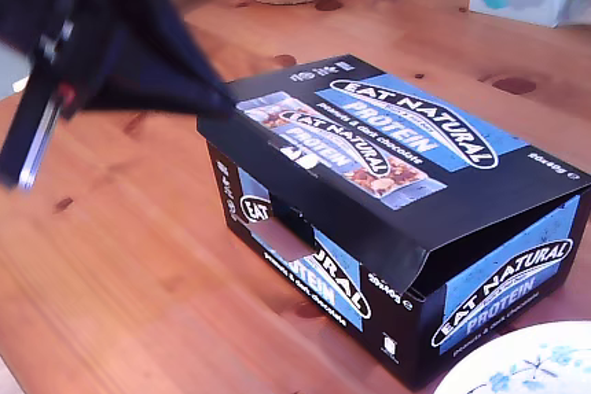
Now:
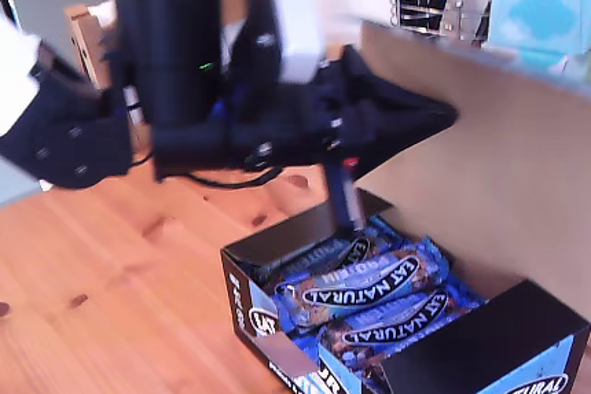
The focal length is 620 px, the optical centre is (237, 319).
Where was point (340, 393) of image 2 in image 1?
[337, 274]
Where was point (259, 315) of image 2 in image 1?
[250, 202]
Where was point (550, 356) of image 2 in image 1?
[555, 218]
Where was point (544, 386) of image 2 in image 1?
[549, 252]
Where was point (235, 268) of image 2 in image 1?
[223, 155]
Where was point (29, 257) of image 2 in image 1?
hidden
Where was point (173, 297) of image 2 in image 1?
[161, 194]
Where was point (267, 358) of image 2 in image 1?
[261, 248]
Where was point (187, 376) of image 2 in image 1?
[181, 273]
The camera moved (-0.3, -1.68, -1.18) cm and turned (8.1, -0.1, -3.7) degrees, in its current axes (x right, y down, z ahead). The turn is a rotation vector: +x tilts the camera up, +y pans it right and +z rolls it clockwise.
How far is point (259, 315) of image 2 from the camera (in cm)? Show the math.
In image 1: (250, 202)
Lens distortion: small
Corrected for the turn = (250, 202) rotated by (-8.1, 0.1, 3.7) degrees = (255, 292)
Parallax in y = 292 - 315 = -23 px
Pixels from centre = 292 - 319 = -27 px
Depth = (focal length · move down - pixels from centre · move ahead) / parallax = (620 · (-1.68) - (-27) · (-1.18)) / (-23) = (-1041.6 - 31.86) / (-23) = -1073.46 / (-23) = 46.7 cm
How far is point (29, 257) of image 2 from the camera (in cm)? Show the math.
In image 1: hidden, so can't triangulate
Depth ≈ 70.2 cm
